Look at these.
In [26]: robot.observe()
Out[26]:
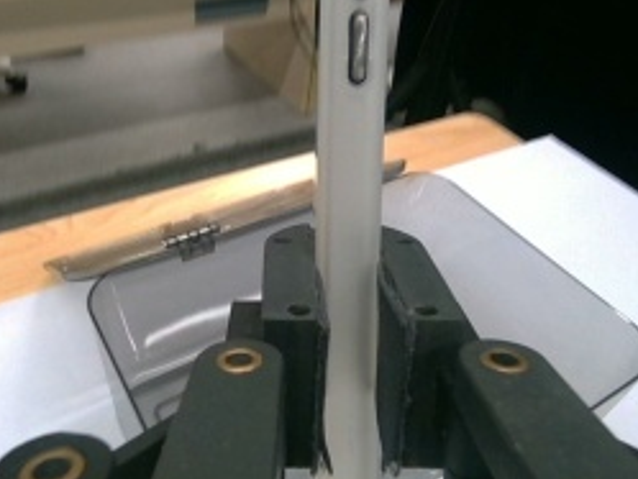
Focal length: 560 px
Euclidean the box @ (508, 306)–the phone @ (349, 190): 10.7 in
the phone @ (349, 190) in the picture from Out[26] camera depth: 3.7 in
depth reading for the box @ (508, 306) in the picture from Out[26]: 13.3 in
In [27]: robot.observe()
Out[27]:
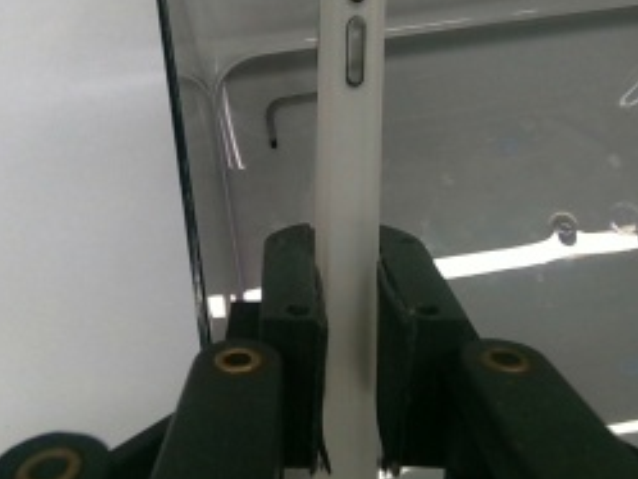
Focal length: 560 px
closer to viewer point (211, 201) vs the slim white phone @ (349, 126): the slim white phone @ (349, 126)
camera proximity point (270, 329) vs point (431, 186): point (270, 329)
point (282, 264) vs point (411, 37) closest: point (282, 264)
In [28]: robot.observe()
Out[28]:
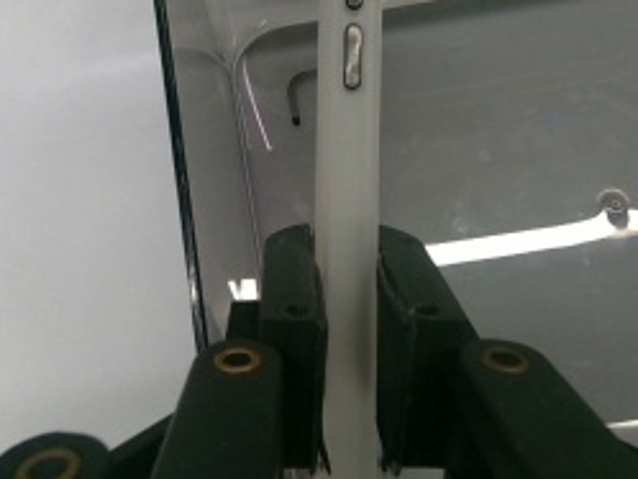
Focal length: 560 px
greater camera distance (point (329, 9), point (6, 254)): point (6, 254)
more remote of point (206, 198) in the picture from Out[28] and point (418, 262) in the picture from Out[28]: point (206, 198) in the picture from Out[28]
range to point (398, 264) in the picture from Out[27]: 3.7 in
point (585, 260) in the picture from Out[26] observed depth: 18.4 in
